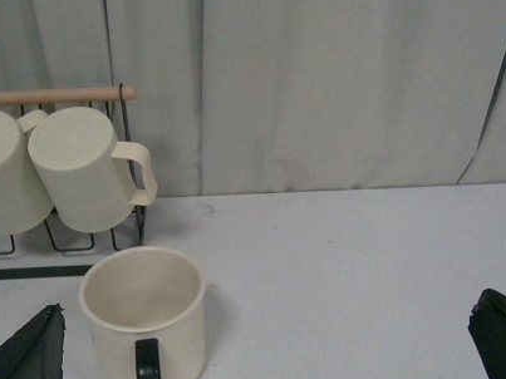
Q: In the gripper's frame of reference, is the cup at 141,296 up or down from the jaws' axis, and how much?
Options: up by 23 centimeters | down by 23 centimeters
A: down by 23 centimeters
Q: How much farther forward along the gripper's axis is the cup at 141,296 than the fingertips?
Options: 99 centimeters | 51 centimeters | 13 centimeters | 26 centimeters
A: 26 centimeters
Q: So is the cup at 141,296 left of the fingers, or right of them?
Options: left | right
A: left
